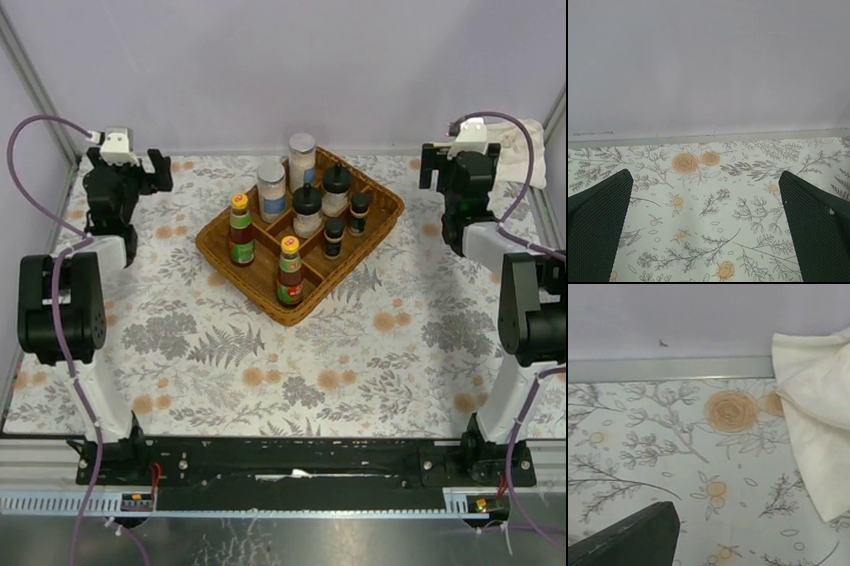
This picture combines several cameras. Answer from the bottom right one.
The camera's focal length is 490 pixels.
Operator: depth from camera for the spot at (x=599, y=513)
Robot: Looks like 33.4 cm.
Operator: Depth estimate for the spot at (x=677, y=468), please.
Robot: 34.9 cm from the camera.
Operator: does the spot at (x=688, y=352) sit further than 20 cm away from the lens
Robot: Yes
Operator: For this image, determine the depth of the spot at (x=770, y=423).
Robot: Close to 36.5 cm.
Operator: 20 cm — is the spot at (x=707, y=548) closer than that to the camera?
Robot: No
